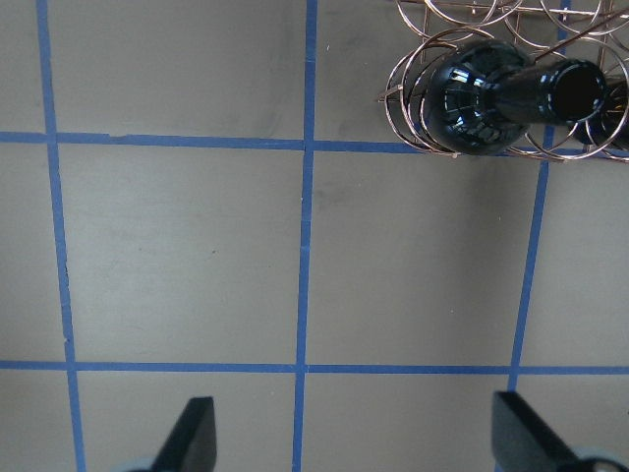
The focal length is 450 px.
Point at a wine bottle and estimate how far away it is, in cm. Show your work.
Position in the image: (486, 92)
Endpoints: (490, 39), (524, 132)
Apparent span = √((524 - 490)² + (132 - 39)²) = 99 px
Actual span ≈ 6.0 cm
Distance = focal length · actual span / apparent span = 450 · 6.0 / 99 = 27.3 cm
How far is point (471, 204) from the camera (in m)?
0.460
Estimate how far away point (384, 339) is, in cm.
49.0
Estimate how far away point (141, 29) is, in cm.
41.1
